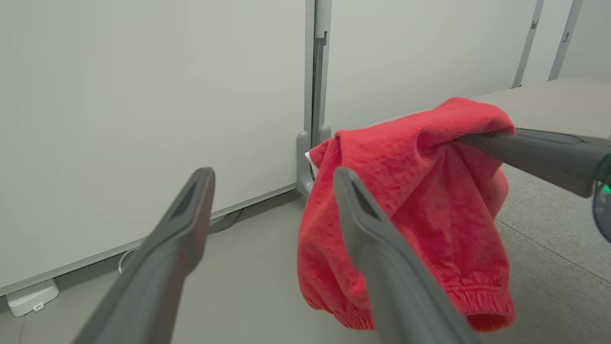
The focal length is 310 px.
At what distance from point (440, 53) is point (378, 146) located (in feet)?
3.38

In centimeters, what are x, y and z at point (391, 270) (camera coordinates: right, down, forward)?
(1.8, 2.1, 6.8)

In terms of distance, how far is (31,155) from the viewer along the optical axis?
0.52 metres

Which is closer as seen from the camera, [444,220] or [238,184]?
[444,220]

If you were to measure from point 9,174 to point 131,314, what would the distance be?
0.68 meters

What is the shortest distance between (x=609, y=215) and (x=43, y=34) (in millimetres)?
696

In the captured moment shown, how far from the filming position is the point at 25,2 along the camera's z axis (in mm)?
431

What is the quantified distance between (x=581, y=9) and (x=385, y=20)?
0.91 metres

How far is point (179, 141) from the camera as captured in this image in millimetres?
676

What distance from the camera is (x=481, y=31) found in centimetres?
111.0

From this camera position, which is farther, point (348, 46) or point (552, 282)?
point (348, 46)

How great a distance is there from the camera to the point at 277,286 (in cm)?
71.1

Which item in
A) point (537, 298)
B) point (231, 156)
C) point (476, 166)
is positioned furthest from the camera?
point (231, 156)

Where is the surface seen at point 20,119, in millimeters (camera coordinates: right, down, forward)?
(-495, -90, 490)

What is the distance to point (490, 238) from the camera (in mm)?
198

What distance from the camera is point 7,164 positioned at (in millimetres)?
507

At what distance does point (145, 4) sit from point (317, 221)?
0.56m

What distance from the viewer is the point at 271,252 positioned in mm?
801

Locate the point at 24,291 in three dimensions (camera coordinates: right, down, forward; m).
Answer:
(-0.606, 0.262, 0.625)

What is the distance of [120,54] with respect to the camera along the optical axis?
53.9 cm

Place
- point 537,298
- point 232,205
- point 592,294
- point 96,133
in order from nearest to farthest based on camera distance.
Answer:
point 592,294 < point 537,298 < point 96,133 < point 232,205

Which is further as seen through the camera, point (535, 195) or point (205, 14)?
point (205, 14)

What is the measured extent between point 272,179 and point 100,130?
0.45m
